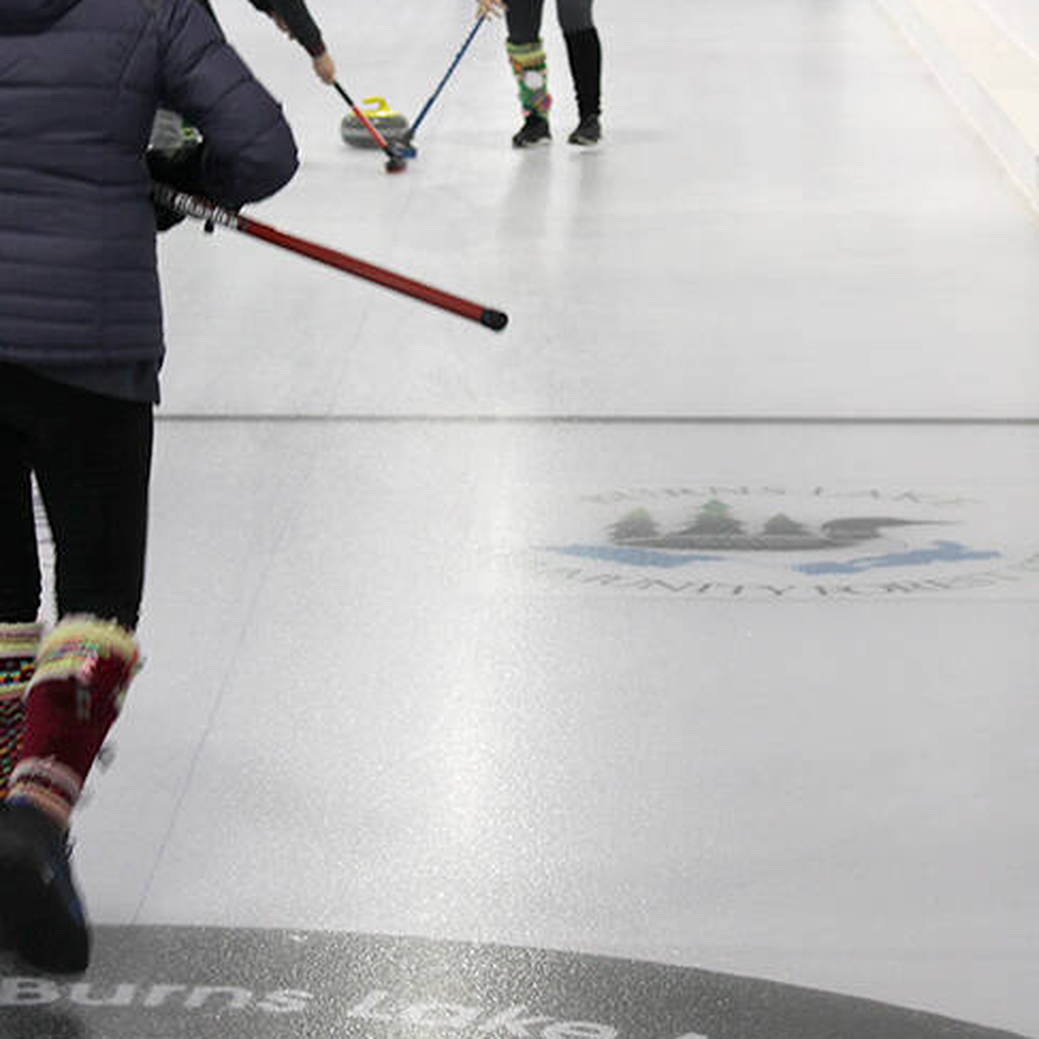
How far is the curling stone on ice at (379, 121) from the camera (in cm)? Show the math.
Edge pixels: (340, 123), (408, 123)
Real size: about 24.2 cm
Size in pixels = 408 - 340 = 68 px
Focal length: about 2990 px
Depth = focal length * real size / size in pixels = 2990 * 24.2 / 68 = 1064.1 cm
